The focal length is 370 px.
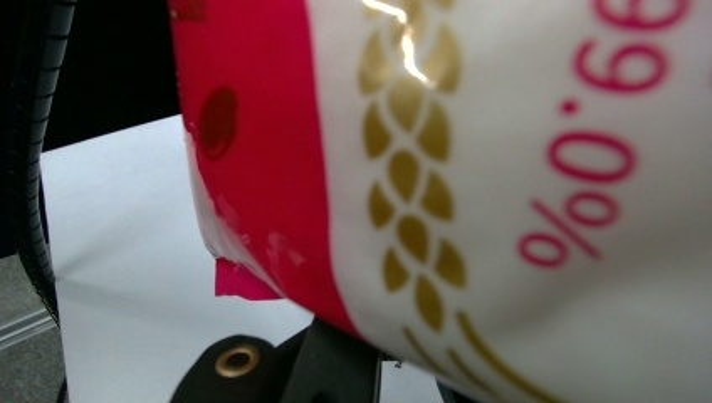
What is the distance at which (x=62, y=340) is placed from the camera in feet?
0.609

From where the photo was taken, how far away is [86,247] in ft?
0.780

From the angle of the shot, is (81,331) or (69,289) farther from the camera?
(69,289)

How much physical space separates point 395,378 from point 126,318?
0.145 metres

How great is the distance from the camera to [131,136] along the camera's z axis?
35.6 cm

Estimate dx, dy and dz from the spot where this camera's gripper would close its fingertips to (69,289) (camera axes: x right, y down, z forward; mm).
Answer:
(-176, 45, 99)

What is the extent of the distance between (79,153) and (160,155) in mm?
80

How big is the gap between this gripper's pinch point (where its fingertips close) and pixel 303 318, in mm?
101

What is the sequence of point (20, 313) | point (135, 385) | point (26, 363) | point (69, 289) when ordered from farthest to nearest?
point (20, 313)
point (26, 363)
point (69, 289)
point (135, 385)

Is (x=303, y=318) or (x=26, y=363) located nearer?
(x=303, y=318)

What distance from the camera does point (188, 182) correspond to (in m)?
0.291

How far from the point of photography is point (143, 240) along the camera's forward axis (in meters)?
0.240

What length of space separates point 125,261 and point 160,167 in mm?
110

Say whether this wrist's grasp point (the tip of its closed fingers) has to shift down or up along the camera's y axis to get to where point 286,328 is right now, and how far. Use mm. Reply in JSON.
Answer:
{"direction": "down", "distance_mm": 58}

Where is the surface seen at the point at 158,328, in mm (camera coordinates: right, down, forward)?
(-102, 66, 189)

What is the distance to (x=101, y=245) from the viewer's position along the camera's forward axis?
9.38 inches

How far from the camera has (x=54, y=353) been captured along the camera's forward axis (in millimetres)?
900

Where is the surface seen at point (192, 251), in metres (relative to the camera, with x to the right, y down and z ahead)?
(-0.104, 0.032, 0.231)

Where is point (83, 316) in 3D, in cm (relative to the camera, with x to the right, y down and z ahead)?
(-14.7, 6.2, 19.6)

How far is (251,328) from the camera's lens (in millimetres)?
186

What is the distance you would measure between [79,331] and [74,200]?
13.5cm

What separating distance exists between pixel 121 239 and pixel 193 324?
0.097m

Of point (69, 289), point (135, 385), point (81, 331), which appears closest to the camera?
point (135, 385)

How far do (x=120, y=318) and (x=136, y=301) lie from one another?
0.037 feet

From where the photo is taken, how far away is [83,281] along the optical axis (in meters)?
0.215
